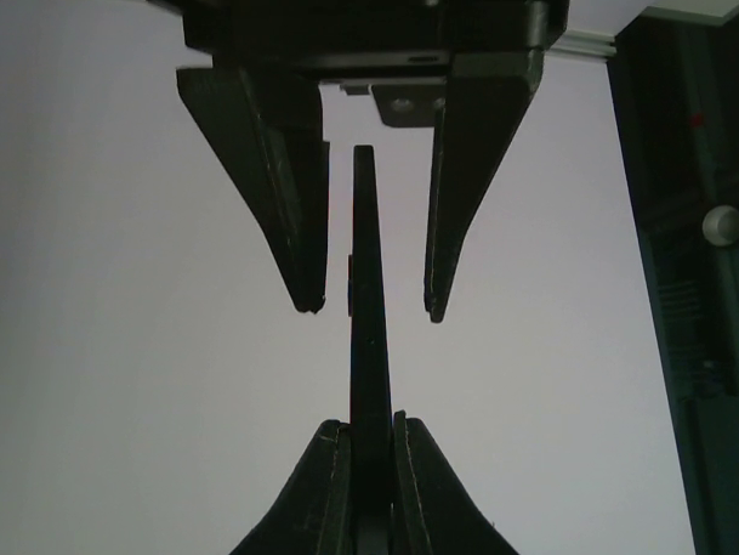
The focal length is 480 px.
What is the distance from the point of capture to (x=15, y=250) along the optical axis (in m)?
0.51

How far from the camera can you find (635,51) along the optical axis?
207.3cm

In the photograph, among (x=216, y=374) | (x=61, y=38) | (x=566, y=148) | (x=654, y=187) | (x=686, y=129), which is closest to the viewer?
(x=216, y=374)

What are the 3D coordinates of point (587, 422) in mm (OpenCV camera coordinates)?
(291, 193, 629)

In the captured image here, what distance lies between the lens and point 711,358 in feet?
6.41

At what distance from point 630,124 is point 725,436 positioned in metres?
1.40

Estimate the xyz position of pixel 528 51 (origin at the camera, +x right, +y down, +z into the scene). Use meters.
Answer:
(0.034, -0.048, 0.100)

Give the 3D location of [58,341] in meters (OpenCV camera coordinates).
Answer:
(-0.329, 0.068, 0.497)

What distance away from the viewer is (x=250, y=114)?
0.379ft

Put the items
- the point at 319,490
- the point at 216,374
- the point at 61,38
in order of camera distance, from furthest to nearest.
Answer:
1. the point at 61,38
2. the point at 216,374
3. the point at 319,490

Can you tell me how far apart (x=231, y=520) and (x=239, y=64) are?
1.689 feet

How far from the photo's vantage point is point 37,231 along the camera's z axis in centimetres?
51.3

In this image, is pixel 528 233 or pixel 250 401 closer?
pixel 250 401

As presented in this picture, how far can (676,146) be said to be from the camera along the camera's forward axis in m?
1.98

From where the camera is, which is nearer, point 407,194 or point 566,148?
point 407,194

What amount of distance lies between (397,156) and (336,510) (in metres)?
0.60

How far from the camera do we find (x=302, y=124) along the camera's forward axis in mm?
146

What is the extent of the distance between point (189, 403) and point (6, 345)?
0.19 meters

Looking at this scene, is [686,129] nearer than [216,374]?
No

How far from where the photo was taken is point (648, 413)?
65.5 cm

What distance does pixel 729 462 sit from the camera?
195.9cm

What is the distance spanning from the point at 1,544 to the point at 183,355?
0.24 meters

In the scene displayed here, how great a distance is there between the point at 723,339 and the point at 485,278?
1.78 m
